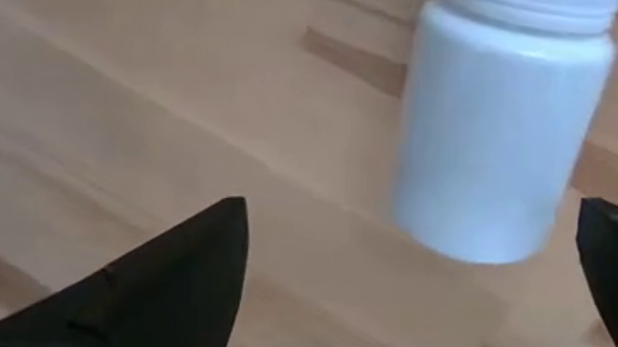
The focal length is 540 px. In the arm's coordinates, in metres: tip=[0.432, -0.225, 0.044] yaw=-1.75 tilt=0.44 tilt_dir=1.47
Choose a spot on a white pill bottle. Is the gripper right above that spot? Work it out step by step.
White pill bottle: pixel (511, 89)
Where the gripper would land: (433, 201)
Offset right in the image ≈ 0.014 m
Offset up in the image ≈ 0.026 m
Image right, in the arm's axes = (cos(yaw), sin(yaw)) = (cos(-1.75), sin(-1.75)) = (-0.178, -0.984)
Image up, in the arm's axes = (-sin(yaw), cos(yaw)) = (0.984, -0.178)
Move = offset right × image right + offset up × image up = 0.014 × (-0.178, -0.984) + 0.026 × (0.984, -0.178) = (0.023, -0.018) m
Target = tip + move = (0.432, -0.225) + (0.023, -0.018) = (0.455, -0.243) m
Length of the move = √(0.023² + (-0.018)²) = 0.029 m
Lined up (within 0.02 m)? 0.029 ≥ 0.02, so no
